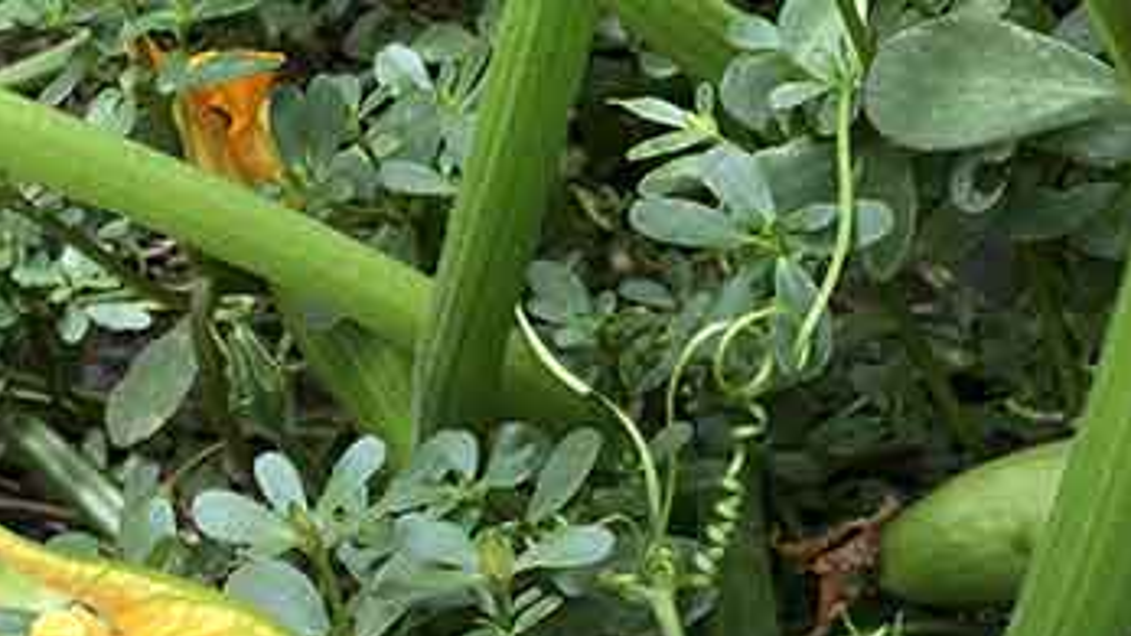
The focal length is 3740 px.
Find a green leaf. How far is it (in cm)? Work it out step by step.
Location: (985, 86)
Edge pixels: (868, 86), (1119, 86)
Apparent span = 1119 − 868 = 251 px
Physical span ≈ 4.4 cm
Depth = focal length × physical span / apparent span = 3740 × 4.4 / 251 = 65.6 cm
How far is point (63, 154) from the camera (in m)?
0.715
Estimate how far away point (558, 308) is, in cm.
75.6
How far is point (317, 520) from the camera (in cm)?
71.4
